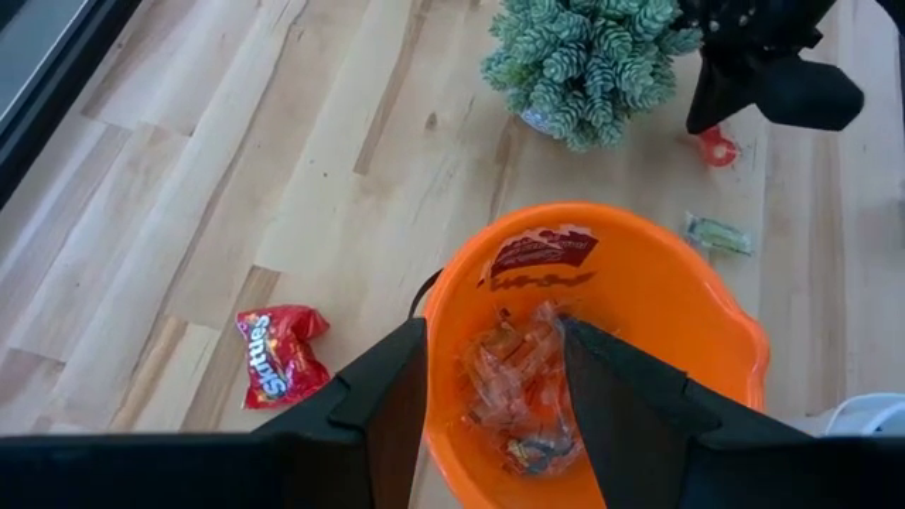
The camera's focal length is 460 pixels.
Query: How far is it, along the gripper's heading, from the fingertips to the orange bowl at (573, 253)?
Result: approximately 157 mm
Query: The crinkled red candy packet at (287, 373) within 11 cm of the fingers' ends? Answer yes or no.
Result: no
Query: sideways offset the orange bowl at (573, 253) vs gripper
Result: 58 mm to the right
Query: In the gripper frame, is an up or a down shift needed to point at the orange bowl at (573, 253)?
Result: down
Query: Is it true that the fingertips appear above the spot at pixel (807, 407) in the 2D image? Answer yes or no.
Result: yes
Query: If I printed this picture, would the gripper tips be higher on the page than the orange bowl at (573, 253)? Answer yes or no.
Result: no
